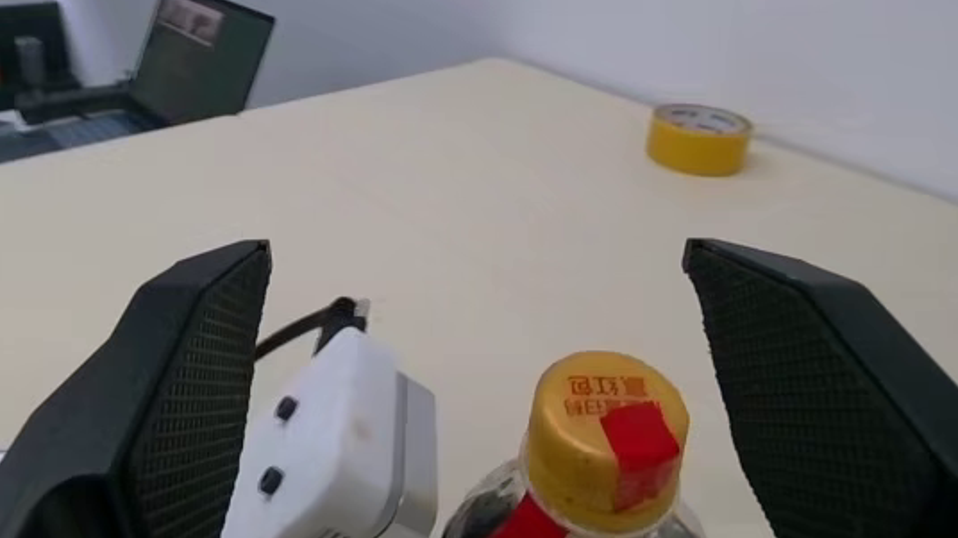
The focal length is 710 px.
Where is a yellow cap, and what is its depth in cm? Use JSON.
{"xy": [606, 435], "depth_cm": 12.8}
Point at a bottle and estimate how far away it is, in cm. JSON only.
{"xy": [576, 533], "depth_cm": 13.6}
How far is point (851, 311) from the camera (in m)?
0.073
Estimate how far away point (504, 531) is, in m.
0.148
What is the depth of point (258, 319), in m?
0.097
